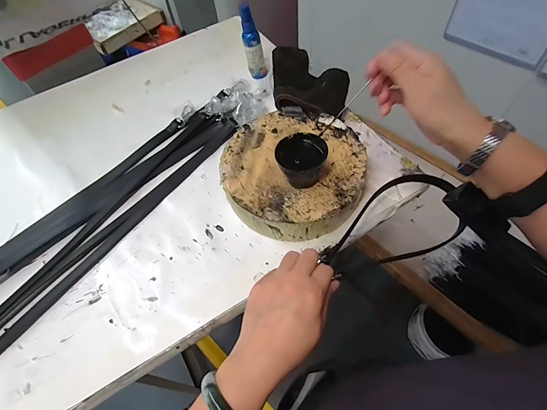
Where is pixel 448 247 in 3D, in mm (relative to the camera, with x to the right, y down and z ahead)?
(456, 112, 820)

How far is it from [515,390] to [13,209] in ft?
2.129

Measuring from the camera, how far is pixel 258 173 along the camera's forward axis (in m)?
0.428

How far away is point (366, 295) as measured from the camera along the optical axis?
4.178ft

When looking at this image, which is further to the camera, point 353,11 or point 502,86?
point 353,11

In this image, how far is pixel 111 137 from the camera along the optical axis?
56.8 cm

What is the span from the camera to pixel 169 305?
0.396m

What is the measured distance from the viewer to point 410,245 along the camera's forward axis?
0.895 m

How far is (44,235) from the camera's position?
0.463 meters

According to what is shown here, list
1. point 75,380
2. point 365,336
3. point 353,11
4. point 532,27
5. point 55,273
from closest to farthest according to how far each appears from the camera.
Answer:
point 75,380
point 55,273
point 532,27
point 353,11
point 365,336

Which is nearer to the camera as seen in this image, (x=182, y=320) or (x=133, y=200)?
(x=182, y=320)

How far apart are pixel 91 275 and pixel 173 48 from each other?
1.643 feet

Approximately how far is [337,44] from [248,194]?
2.752 feet

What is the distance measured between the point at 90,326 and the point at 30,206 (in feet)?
0.825

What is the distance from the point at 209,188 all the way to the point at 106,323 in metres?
0.223

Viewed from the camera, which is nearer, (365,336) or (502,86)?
(502,86)

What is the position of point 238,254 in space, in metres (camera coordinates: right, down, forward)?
(-0.048, 0.067, 0.428)

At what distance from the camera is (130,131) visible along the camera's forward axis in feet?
1.854

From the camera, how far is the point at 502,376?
200 millimetres

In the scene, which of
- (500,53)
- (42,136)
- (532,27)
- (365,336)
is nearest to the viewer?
(42,136)

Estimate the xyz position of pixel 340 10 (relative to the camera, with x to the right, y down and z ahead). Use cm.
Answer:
(20.2, -58.9, 95.4)

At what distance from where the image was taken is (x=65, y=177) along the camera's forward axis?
534 millimetres

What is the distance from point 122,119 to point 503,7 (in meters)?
0.811
